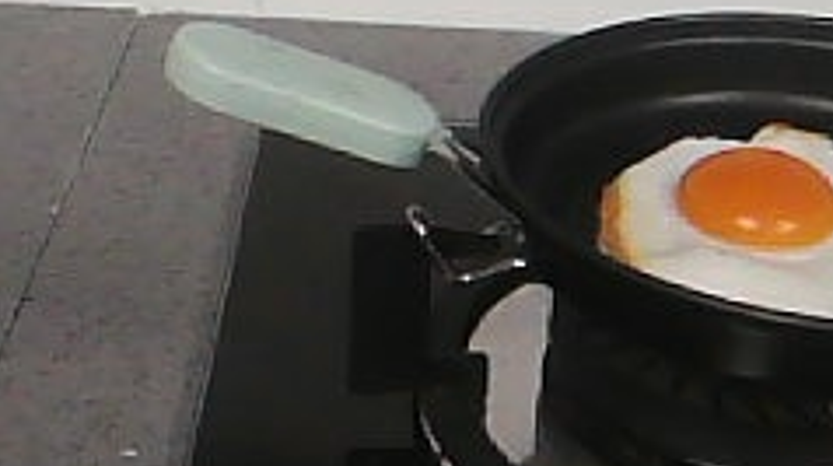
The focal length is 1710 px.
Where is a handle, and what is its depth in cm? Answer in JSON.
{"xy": [271, 85], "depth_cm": 38.6}
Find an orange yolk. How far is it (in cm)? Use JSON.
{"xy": [754, 194], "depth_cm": 42.1}
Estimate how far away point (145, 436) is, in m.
0.457
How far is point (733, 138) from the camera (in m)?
0.491
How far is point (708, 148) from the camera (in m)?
0.456
